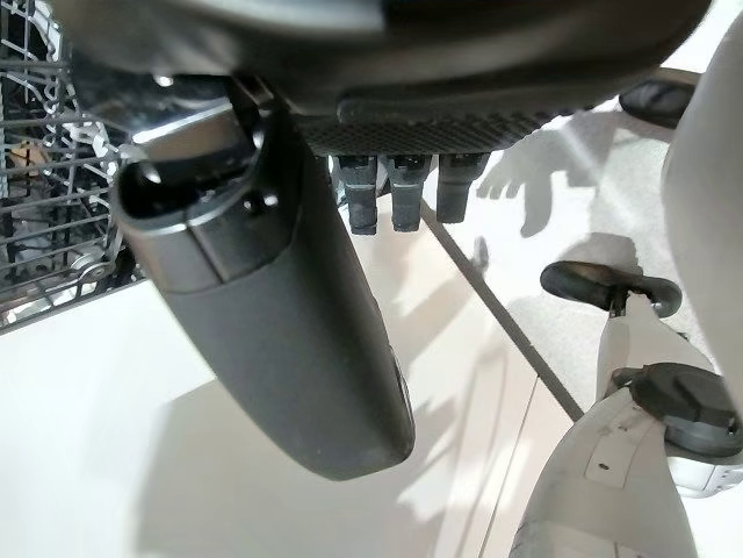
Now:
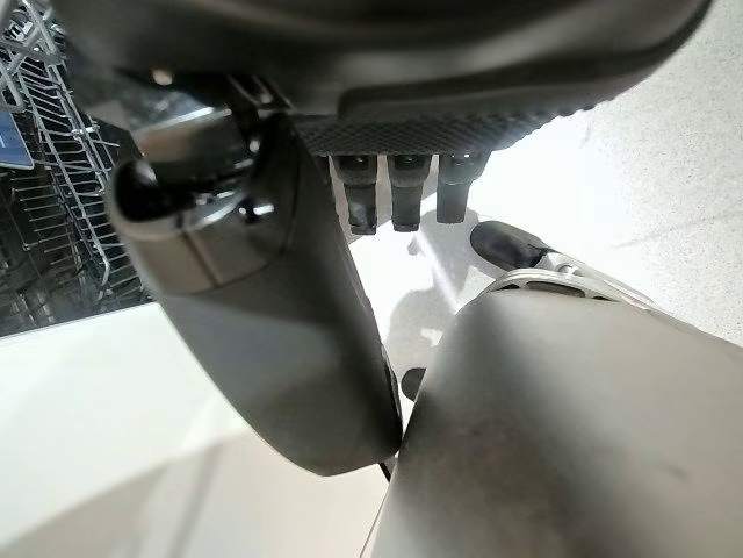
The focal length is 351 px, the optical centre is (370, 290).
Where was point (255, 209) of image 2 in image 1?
moved
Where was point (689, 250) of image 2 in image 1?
out of view
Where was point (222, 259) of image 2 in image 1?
on the gripper
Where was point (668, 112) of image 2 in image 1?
out of view
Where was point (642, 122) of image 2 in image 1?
out of view
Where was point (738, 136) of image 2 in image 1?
out of view
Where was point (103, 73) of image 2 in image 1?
on the gripper
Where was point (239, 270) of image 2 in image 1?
on the gripper
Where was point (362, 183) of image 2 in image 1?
on the gripper
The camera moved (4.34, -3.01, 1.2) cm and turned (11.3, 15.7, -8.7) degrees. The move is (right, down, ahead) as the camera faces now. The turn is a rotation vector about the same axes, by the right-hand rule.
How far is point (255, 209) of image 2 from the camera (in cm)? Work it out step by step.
In image 1: it moved, so can't triangulate
Depth by eye ~ 4.8 cm
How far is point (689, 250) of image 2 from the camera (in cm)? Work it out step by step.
In image 1: out of view, so can't triangulate
Depth by eye ~ 52.6 cm
